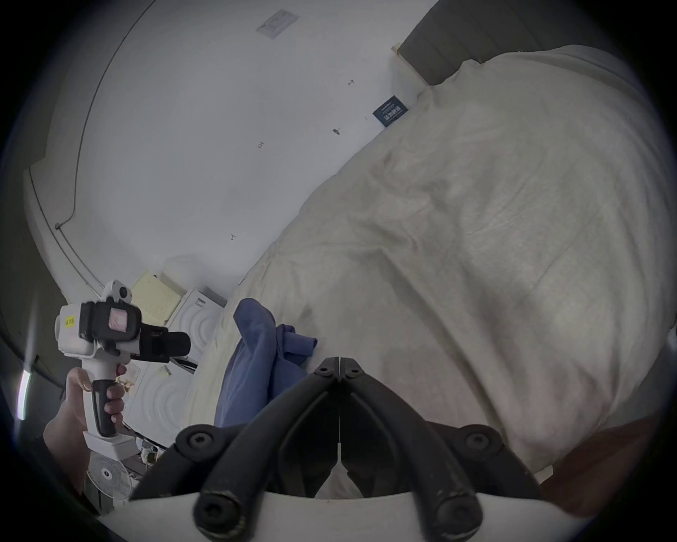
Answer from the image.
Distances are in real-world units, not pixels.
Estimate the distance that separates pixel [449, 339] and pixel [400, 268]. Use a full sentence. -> Measured in 3D, the distance from pixel [449, 339] to pixel [400, 268] is 9 cm.
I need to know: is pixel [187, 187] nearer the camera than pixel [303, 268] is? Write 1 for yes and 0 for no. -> 0
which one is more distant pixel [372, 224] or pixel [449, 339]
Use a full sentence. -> Given pixel [372, 224] and pixel [449, 339], the farther one from the lens is pixel [372, 224].
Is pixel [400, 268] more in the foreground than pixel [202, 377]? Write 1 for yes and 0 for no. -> 1
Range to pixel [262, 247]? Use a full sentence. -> Relative to the camera, pixel [262, 247] sits at a depth of 136 cm.
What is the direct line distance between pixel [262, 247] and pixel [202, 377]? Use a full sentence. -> From pixel [262, 247] to pixel [202, 377] it is 94 cm.
